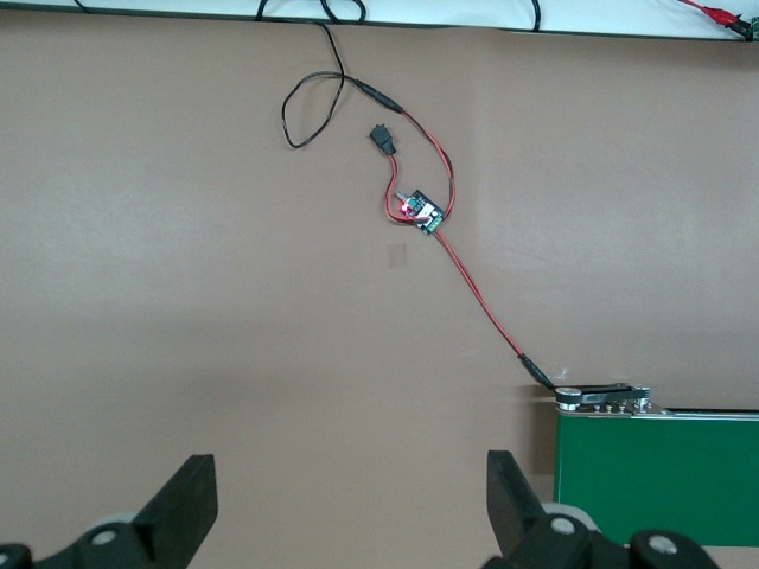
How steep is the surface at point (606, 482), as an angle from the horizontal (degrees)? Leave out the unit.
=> 2
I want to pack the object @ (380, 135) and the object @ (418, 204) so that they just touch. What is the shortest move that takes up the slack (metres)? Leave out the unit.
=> 0.052
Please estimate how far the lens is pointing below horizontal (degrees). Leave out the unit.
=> 88
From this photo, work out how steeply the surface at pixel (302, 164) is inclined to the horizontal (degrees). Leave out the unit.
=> 0
